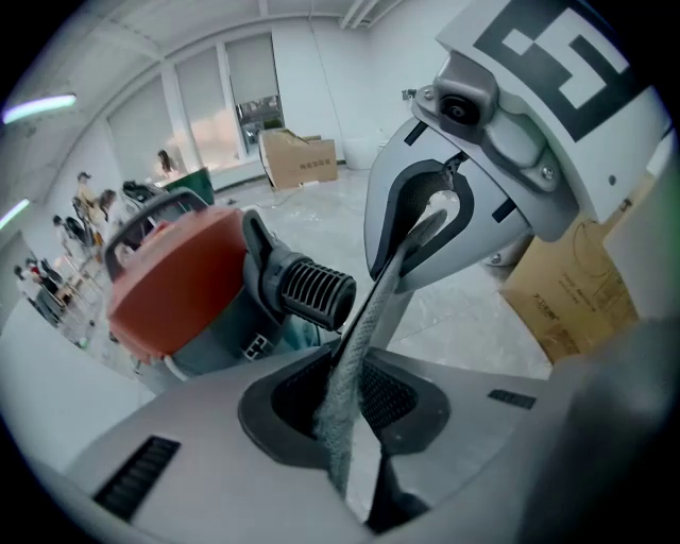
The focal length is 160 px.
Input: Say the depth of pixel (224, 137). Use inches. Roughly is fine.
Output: ~75 inches
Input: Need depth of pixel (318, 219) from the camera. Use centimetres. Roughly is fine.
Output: ~107 centimetres
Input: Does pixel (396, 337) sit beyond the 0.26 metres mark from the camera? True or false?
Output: true
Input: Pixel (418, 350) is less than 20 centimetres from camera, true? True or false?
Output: false
